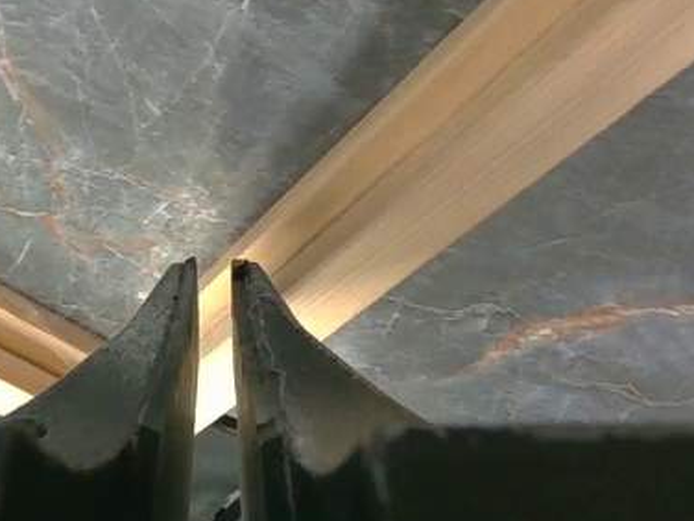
* **viewer distance to point (144, 375):** 90 mm
* **point (351, 24) z-depth:** 134 mm
* **point (460, 340) range from camera:** 189 mm
